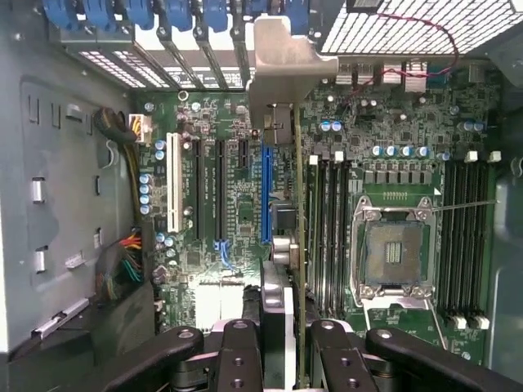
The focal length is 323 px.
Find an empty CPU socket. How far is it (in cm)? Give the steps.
Location: (392, 253)
Edges: (391, 303), (395, 206)
Apparent span = sqrt((395 - 391)^2 + (303 - 206)^2) = 97 px
True span: about 8.7 cm
Distance from the camera = focal length * true span / apparent span = 323 * 8.7 / 97 = 29.0 cm
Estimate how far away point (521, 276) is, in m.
0.260
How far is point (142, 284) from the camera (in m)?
0.260
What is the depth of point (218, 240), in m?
0.286
